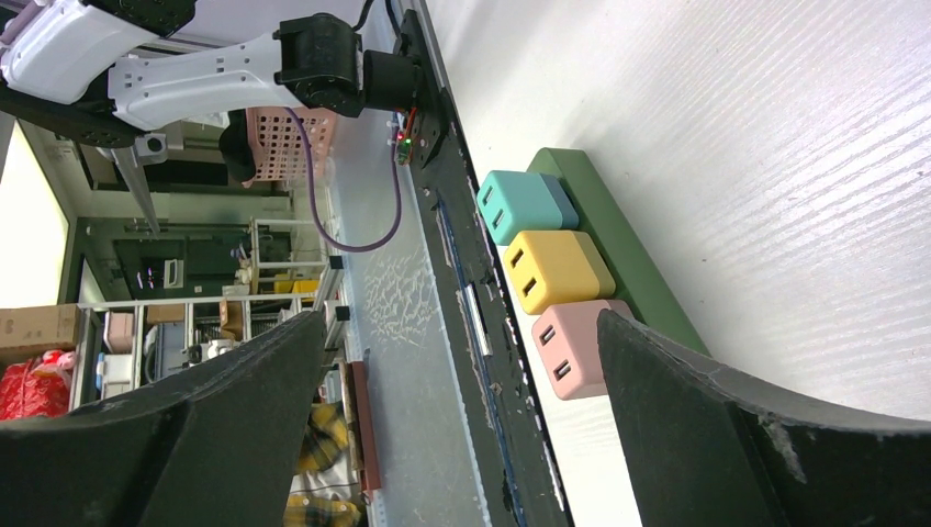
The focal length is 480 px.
Input: Roughly where is the dark green power strip relative to the camera, in centimetres? Use x right, y forward, z up for the axes and give x, y, z.
Output: (9.3, 24.2, -1.3)
Input: From the gripper camera's point of view, where exactly is the yellow plug? Please answer with x, y, z in centimetres using the axes x right, y forward, z up.
Output: (4.4, 23.1, 0.1)
